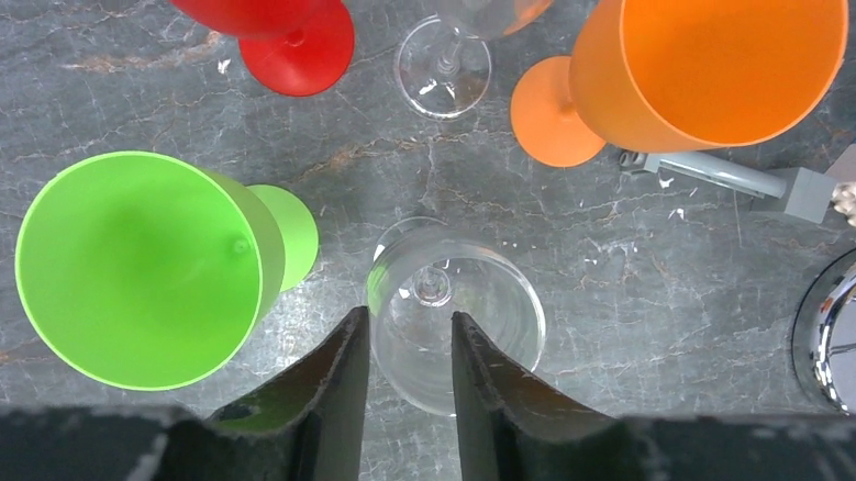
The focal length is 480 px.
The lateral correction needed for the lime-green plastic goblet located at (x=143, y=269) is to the left.
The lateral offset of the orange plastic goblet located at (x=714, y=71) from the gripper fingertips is 5 inches to the right.
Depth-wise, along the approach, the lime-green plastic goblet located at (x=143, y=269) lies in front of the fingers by 2 inches.
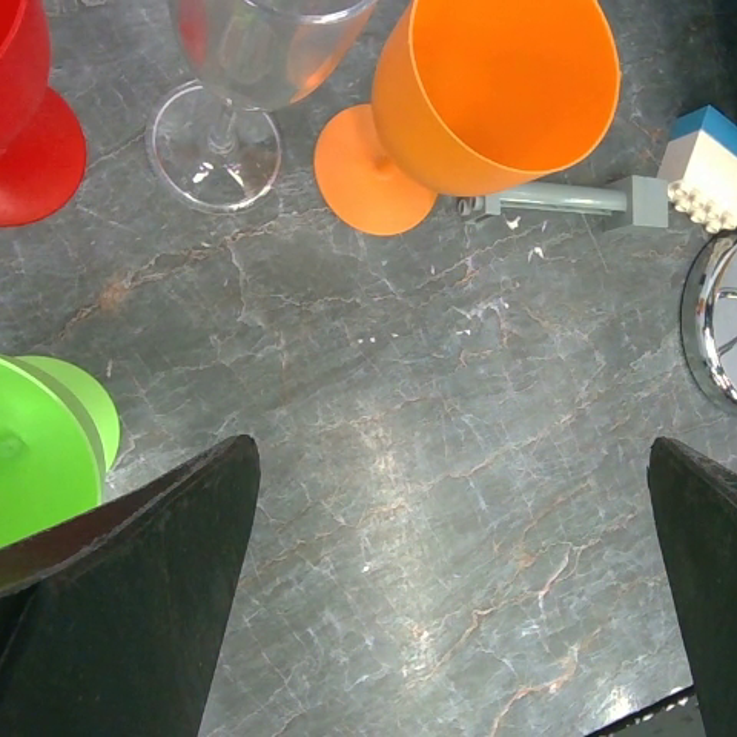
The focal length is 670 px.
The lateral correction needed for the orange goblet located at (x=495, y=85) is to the right.
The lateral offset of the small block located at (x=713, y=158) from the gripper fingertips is 7 inches to the right.
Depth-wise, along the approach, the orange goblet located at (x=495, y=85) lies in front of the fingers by 8 inches.
